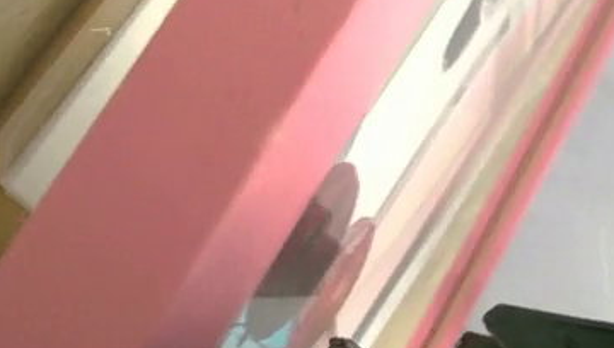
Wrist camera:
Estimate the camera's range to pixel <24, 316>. 0.073 meters
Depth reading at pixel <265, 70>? 0.083 meters
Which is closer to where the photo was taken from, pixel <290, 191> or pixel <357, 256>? pixel <290, 191>
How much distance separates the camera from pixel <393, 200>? 0.296 meters
